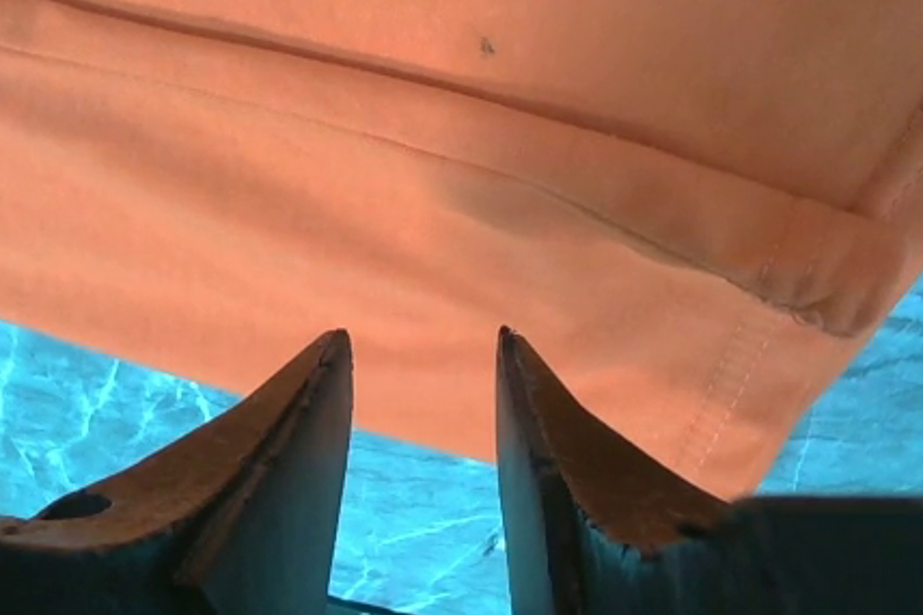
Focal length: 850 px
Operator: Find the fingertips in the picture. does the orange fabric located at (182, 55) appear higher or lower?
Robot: higher
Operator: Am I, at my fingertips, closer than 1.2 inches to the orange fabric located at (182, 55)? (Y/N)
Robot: N
